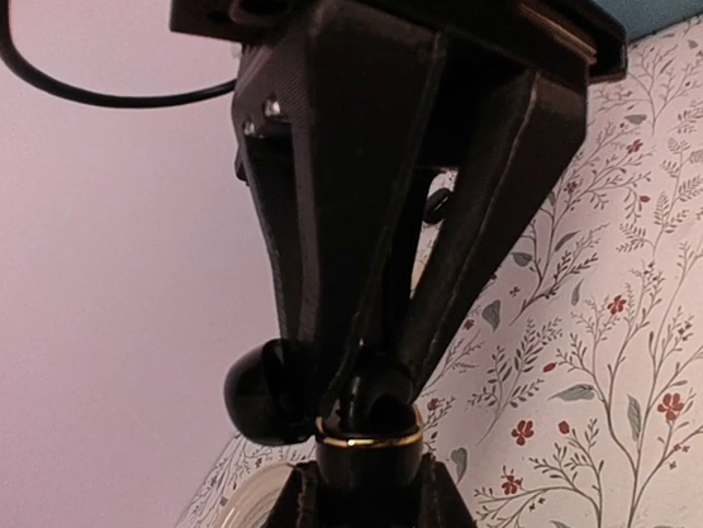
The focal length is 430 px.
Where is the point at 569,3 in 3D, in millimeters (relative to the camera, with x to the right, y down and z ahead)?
(44, -54, 70)

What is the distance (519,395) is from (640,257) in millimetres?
130

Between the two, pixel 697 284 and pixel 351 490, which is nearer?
pixel 351 490

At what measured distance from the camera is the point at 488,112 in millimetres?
76

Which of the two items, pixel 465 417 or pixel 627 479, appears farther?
pixel 465 417

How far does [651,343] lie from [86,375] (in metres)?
0.603

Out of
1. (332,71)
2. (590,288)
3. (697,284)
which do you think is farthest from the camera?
(590,288)

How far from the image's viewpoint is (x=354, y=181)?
0.062 meters

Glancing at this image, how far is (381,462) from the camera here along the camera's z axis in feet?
0.238

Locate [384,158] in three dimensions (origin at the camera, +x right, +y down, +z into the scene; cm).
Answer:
(0.5, -1.5, 6.1)

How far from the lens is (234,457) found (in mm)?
516

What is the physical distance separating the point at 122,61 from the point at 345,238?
0.653 meters

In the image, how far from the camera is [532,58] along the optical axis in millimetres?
65

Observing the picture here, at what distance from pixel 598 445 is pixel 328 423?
197 millimetres

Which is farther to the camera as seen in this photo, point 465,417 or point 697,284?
point 465,417

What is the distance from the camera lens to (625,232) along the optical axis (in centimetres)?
28.3

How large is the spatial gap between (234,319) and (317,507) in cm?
54.4

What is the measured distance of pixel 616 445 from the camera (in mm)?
188

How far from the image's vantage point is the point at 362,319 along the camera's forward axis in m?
0.075

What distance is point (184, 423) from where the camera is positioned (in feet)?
1.774

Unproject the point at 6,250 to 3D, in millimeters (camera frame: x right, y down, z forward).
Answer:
(-455, -18, 446)

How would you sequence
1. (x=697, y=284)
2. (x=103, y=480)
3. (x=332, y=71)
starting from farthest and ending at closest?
(x=103, y=480) > (x=697, y=284) > (x=332, y=71)

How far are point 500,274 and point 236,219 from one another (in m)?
0.389
